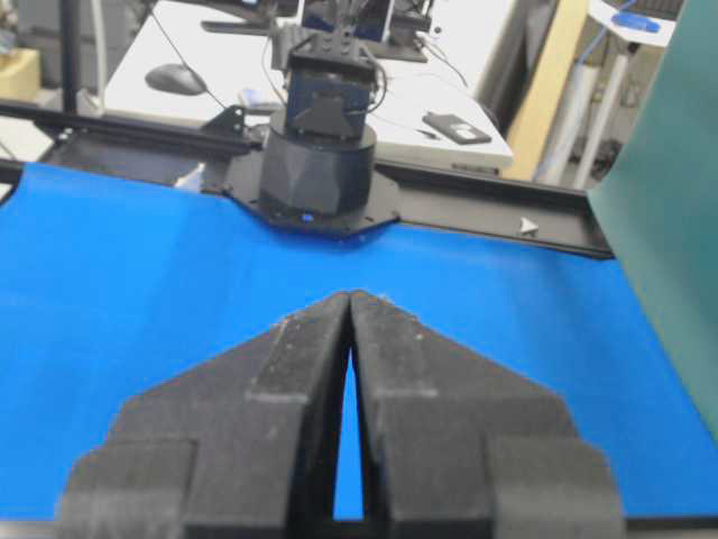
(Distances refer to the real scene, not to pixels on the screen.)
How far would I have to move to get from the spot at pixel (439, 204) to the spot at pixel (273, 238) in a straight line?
9.9 inches
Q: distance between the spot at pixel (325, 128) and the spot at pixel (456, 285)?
7.0 inches
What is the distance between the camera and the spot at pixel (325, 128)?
24.4 inches
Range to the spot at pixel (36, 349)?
19.5 inches
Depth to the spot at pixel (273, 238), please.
25.6 inches
